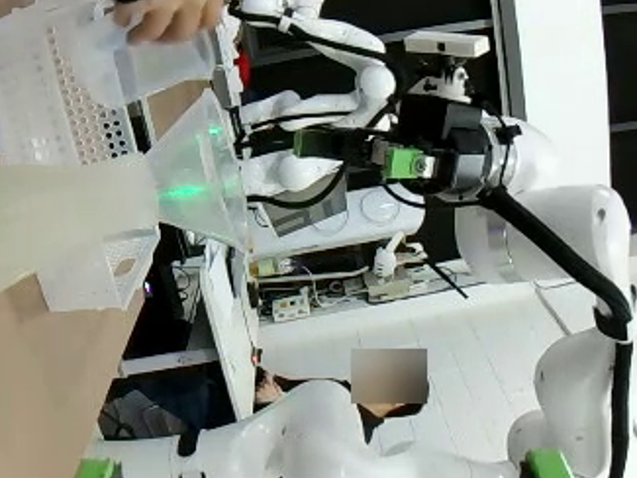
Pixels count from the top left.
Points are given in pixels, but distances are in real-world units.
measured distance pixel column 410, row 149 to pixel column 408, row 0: 4.2 meters
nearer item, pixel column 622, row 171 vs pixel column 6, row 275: pixel column 6, row 275
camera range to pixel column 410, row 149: 0.5 meters
